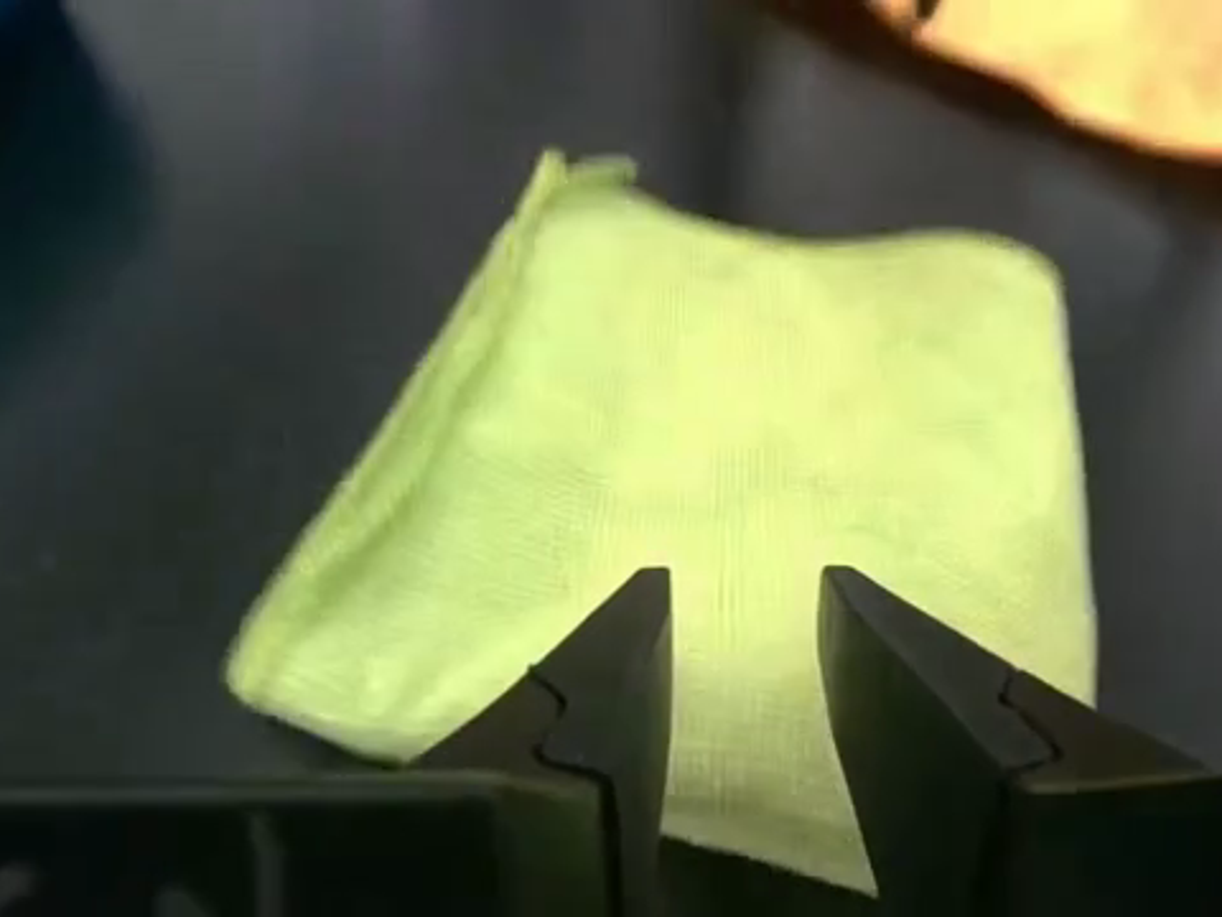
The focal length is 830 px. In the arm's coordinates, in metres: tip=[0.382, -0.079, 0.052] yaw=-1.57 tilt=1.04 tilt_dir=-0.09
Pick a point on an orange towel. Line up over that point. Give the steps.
Orange towel: at (1185, 75)
Spot straight below the gripper: (686, 749)
Error right in the picture ~ 0.196 m
Error up in the picture ~ 0.267 m
Picture right, in the arm's axes = (cos(yaw), sin(yaw)) = (cos(-1.57), sin(-1.57)) = (0.001, -1.000)
Picture up, in the arm's axes = (-sin(yaw), cos(yaw)) = (1.000, 0.001)
Move = error right * picture right + error up * picture up = 0.196 * (0.001, -1.000) + 0.267 * (1.000, 0.001) = (0.267, -0.196) m
New position = tip + move = (0.382, -0.079) + (0.267, -0.196) = (0.649, -0.275) m
Length of the move = sqrt(0.267**2 + (-0.196)**2) = 0.331 m
Lined up before the move (within 0.02 m)? 0.331 >= 0.02, so no
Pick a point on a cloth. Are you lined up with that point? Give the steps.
Cloth: at (721, 403)
Spot straight below the gripper: (686, 749)
Error right in the picture ~ 0.009 m
Error up in the picture ~ 0.085 m
Picture right, in the arm's axes = (cos(yaw), sin(yaw)) = (cos(-1.57), sin(-1.57)) = (0.001, -1.000)
Picture up, in the arm's axes = (-sin(yaw), cos(yaw)) = (1.000, 0.001)
Move = error right * picture right + error up * picture up = 0.009 * (0.001, -1.000) + 0.085 * (1.000, 0.001) = (0.085, -0.009) m
New position = tip + move = (0.382, -0.079) + (0.085, -0.009) = (0.467, -0.088) m
Length of the move = sqrt(0.085**2 + (-0.009)**2) = 0.085 m
Lined up (within 0.02 m)? 0.085 >= 0.02, so no
